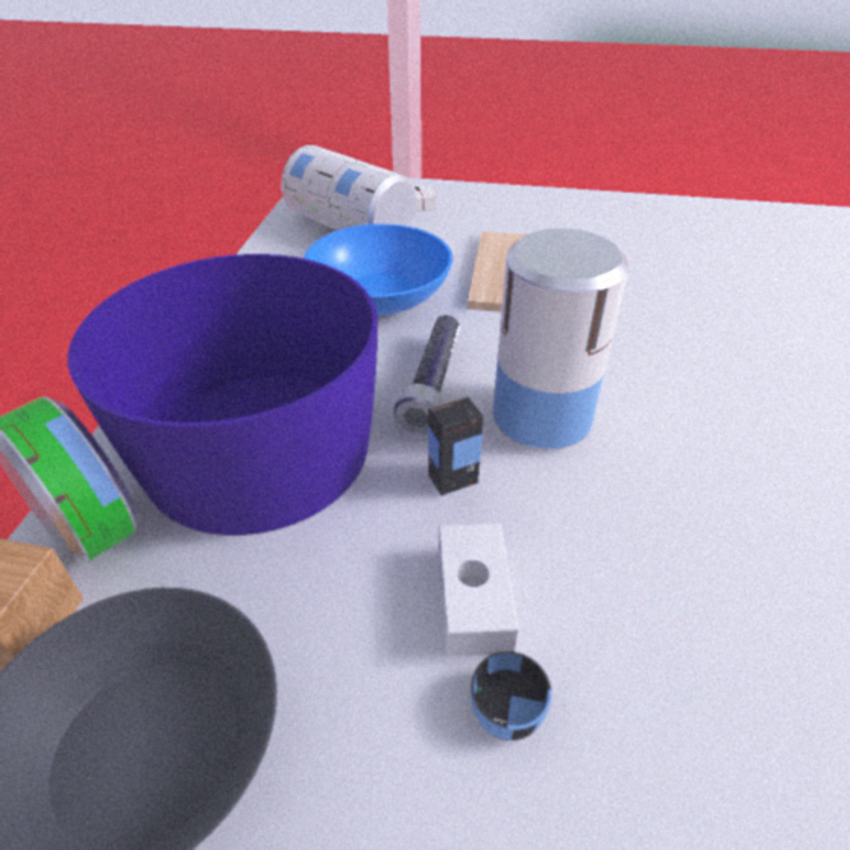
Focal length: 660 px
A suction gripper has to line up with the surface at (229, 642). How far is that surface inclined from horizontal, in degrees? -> About 56°.
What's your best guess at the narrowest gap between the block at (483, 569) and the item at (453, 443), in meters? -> About 0.038 m.
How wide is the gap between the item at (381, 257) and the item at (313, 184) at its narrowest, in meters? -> About 0.005 m.
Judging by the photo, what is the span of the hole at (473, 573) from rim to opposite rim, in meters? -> About 0.016 m.
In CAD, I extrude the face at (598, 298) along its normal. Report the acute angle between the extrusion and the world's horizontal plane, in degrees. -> About 0°.
